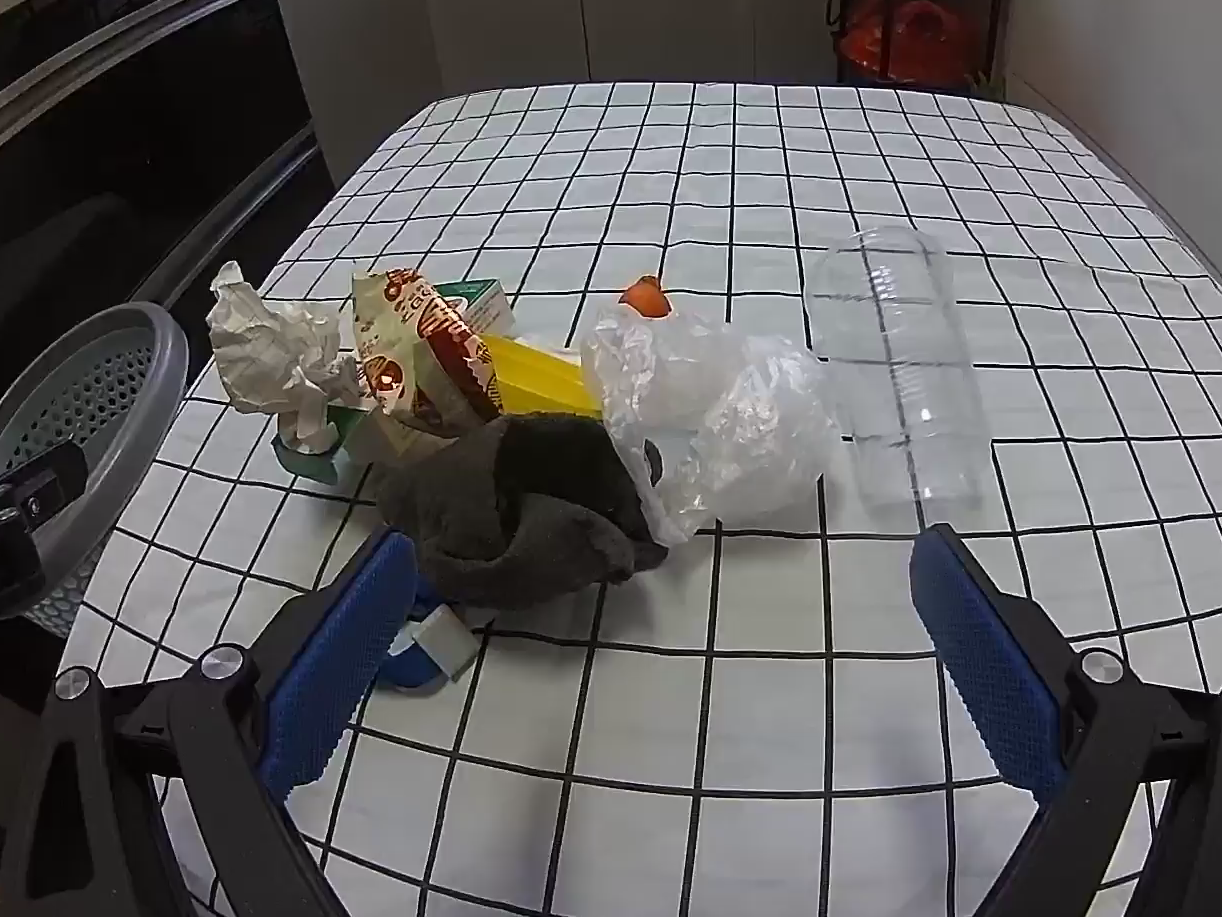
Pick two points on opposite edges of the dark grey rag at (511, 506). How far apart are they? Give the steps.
Physical span ≈ 5.3 cm
Edge pixels: (474, 431), (555, 595)
Span in pixels = √((555 - 474)² + (595 - 431)²) = 183 px
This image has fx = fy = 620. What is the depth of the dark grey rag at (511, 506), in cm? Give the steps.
Depth = focal length · physical span / span in pixels = 620 · 5.3 / 183 = 18.0 cm
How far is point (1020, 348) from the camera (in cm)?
27.7
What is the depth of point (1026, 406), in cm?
25.0
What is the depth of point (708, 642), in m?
0.189
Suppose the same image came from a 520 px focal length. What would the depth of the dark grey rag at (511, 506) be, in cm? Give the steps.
Depth = focal length · physical span / span in pixels = 520 · 5.3 / 183 = 15.1 cm
